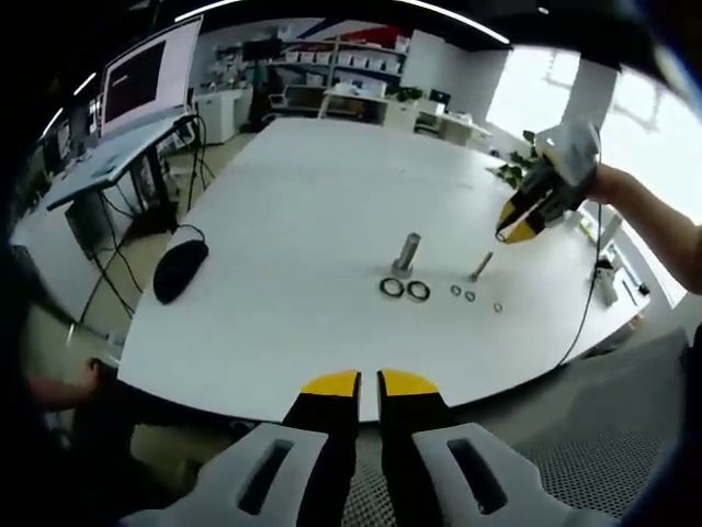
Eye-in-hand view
depth to the spot at (x=529, y=422)	200 mm
range to the spot at (x=180, y=156)	2294 mm
the spot at (x=375, y=77) distance to camera	3763 mm
